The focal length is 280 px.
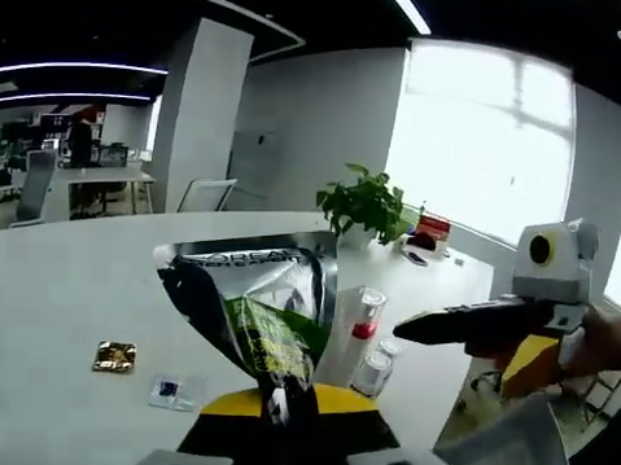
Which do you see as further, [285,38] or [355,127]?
[285,38]

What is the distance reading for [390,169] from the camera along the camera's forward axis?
259.1cm

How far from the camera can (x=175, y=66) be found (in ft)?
8.008

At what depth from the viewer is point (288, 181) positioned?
327.8 centimetres

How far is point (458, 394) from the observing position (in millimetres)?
373

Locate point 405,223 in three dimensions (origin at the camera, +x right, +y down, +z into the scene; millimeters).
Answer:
(414, -46, 1149)

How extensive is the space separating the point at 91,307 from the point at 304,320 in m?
0.473

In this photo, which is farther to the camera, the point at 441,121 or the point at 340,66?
the point at 340,66

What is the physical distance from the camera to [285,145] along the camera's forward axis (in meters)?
3.282

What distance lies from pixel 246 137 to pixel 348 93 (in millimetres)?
1625

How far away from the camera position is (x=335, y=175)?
9.525 feet

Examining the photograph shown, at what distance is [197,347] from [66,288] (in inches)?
13.31

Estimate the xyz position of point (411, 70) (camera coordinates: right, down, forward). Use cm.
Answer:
(106.7, -167.5, 231.7)

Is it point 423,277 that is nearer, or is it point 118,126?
point 423,277

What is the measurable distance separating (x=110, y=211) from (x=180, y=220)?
2.711 metres

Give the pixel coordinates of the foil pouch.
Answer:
(256, 308)

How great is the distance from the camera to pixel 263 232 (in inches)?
42.76

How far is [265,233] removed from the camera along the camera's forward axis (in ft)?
3.521
